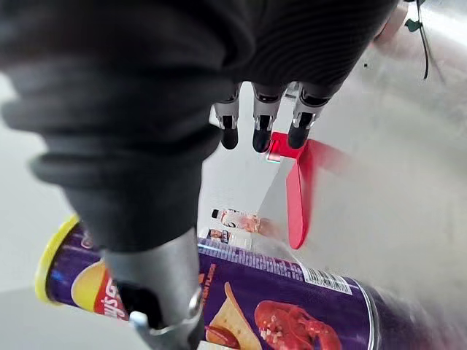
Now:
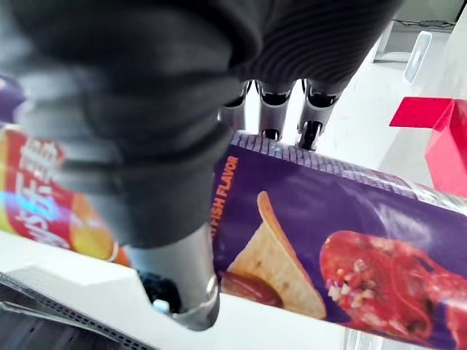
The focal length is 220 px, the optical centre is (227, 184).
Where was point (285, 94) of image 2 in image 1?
on the gripper
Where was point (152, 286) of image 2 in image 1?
on the gripper
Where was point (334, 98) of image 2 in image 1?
on the gripper
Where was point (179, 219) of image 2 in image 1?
on the gripper
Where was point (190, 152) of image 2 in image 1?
on the gripper
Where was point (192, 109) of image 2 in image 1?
on the gripper
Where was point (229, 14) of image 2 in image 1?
on the gripper
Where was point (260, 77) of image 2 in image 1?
on the gripper
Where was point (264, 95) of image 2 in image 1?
on the gripper
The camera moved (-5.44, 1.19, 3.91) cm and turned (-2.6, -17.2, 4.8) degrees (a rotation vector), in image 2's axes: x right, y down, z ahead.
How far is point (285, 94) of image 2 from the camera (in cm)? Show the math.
In image 1: it moves with the camera, so can't triangulate
Depth ~ 12.6 cm
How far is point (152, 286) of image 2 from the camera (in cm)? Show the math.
In image 1: it moves with the camera, so can't triangulate
Depth ~ 7.2 cm
